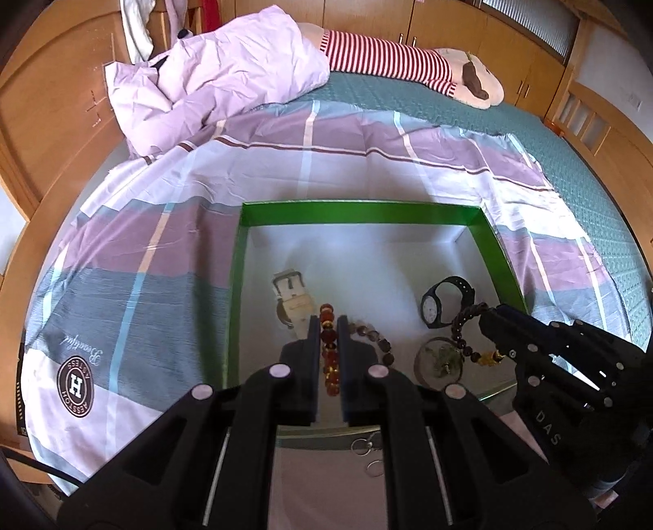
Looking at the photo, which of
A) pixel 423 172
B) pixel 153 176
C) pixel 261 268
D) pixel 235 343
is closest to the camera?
pixel 235 343

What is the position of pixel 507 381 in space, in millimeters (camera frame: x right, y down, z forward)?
(209, 141, 210)

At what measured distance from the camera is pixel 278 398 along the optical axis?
2.74 inches

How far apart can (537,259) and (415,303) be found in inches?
10.80

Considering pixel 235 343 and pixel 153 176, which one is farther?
pixel 153 176

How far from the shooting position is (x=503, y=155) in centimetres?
49.9

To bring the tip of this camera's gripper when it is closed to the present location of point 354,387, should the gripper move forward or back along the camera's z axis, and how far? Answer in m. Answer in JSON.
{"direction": "back", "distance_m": 0.056}

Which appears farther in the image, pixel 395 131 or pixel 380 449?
pixel 395 131

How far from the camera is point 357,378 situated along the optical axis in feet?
0.254

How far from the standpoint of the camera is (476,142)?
506 mm

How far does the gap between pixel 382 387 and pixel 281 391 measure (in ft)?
0.105

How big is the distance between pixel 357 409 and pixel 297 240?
23.7cm

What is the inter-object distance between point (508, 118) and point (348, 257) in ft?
3.543

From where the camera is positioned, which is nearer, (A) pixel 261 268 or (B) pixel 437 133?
(A) pixel 261 268

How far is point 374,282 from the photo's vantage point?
0.278m

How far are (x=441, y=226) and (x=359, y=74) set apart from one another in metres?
0.785

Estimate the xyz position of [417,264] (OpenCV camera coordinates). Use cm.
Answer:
(11.1, 0.5, 29.5)

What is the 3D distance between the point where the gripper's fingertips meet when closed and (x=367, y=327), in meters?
0.128

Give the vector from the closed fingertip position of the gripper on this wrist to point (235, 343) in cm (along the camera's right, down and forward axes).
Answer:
(-7.1, 3.0, 5.0)

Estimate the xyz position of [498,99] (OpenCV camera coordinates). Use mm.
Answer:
(734, -686, 716)

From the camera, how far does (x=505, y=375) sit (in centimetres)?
21.6

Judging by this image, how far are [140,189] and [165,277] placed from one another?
0.178m

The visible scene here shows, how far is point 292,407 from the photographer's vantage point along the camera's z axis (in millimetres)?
67

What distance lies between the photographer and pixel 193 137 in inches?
15.06

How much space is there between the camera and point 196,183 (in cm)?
34.2

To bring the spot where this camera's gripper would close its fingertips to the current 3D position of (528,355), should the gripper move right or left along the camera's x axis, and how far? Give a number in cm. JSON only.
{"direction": "right", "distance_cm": 11.1}

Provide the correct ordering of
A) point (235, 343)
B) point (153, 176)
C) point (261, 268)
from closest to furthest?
point (235, 343), point (261, 268), point (153, 176)
